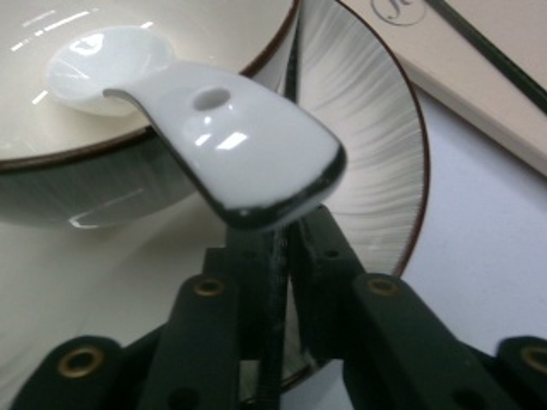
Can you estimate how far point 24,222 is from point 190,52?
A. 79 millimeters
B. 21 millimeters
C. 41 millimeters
A
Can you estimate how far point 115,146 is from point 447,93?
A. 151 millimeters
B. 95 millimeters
A
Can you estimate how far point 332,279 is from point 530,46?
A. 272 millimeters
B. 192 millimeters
B
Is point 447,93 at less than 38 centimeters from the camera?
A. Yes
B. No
A
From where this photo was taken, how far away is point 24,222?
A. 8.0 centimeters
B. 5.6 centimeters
A
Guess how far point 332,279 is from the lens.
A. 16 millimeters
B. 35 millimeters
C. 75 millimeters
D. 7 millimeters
C
